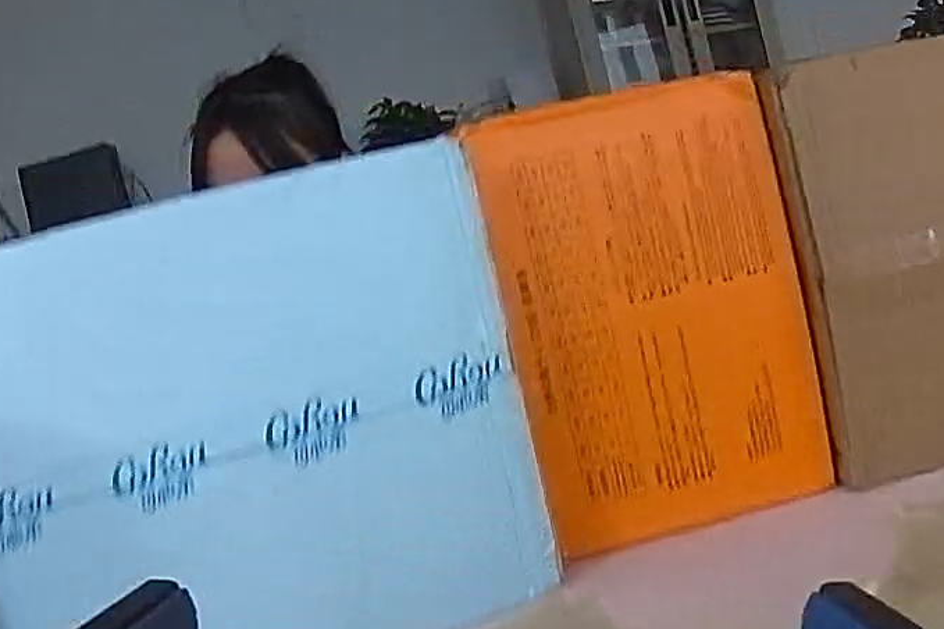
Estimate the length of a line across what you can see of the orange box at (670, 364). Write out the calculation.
Actual span ≈ 29.1 cm
Edge pixels: (605, 95), (710, 524)
Span in the image = √((710 - 605)² + (524 - 95)²) = 442 px
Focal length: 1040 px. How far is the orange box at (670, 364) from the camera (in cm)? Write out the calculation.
Distance = focal length × actual span / span in the image = 1040 × 29.1 / 442 = 68.5 cm
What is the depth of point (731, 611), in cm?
54.0
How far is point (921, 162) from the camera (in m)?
0.625
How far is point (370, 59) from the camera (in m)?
4.039
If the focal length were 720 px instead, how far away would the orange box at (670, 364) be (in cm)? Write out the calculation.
Distance = focal length × actual span / span in the image = 720 × 29.1 / 442 = 47.4 cm
